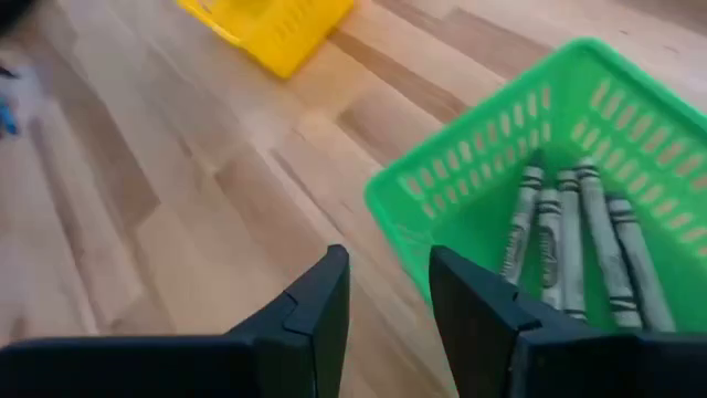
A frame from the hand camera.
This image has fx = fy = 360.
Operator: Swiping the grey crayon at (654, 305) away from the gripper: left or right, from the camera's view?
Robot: Right.
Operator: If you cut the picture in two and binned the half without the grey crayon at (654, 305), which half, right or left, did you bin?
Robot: Left.
